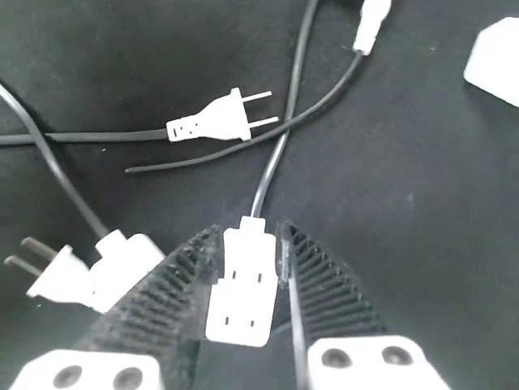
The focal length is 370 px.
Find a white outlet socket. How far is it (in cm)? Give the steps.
Pixel: (241, 288)
Edge pixels: (235, 343), (254, 214)
Size in pixels = sqrt((254 - 235)^2 + (343 - 214)^2) = 130 px
Real size: about 6.0 cm
Depth = focal length * real size / size in pixels = 370 * 6.0 / 130 = 17.1 cm
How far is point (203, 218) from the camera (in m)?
0.185
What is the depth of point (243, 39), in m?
0.185
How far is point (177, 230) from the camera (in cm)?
18.4
